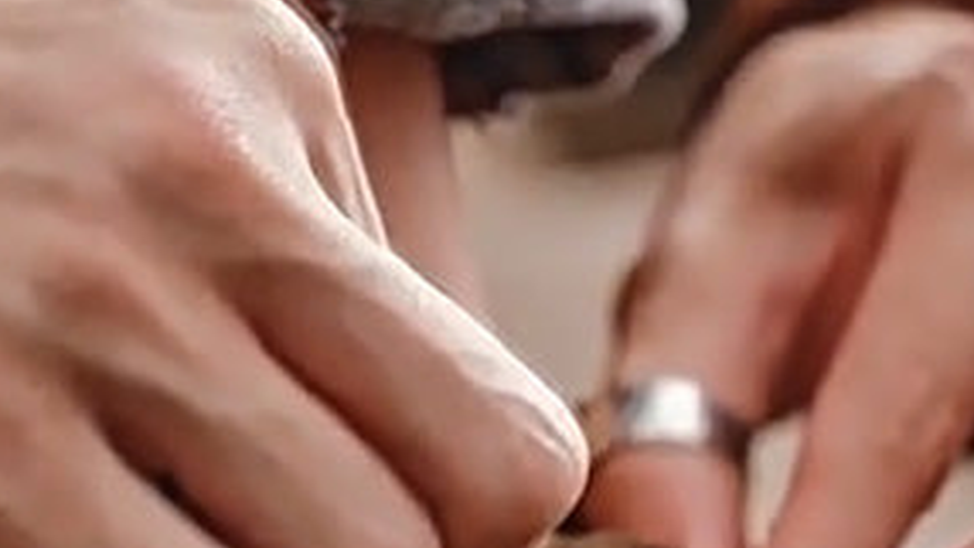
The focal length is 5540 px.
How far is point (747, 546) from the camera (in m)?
0.79
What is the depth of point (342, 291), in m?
0.65
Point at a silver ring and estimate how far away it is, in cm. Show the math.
Position in the image: (665, 416)
Opposite edges: (587, 410), (750, 427)
Span in the image = √((750 - 587)² + (427 - 410)²) = 164 px
Actual span ≈ 2.4 cm
Depth = focal length · actual span / span in the image = 5540 · 2.4 / 164 = 81.1 cm
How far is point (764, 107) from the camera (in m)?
0.81
